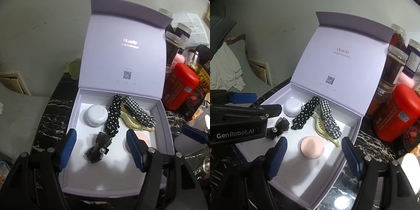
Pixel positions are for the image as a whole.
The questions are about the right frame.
gripper aperture needed for the pink round compact at <312, 147>? Use m. Use a full sentence.

The width across the pink round compact at <312, 147> works out to 0.051m.

Edge to edge, how wide is the gingham scrunchie at <329, 119>? Use m. Use a full sentence.

The real width of the gingham scrunchie at <329, 119> is roughly 0.025m.

Say the depth of the gingham scrunchie at <329, 119>. Use m. Use a full sentence.

The depth of the gingham scrunchie at <329, 119> is 0.209m.

Ranking the white round case at <293, 107> and the pink round compact at <312, 147> by distance from the camera, which comes out farther? Use a full sentence.

Looking at the white round case at <293, 107> and the pink round compact at <312, 147>, the one further back is the white round case.

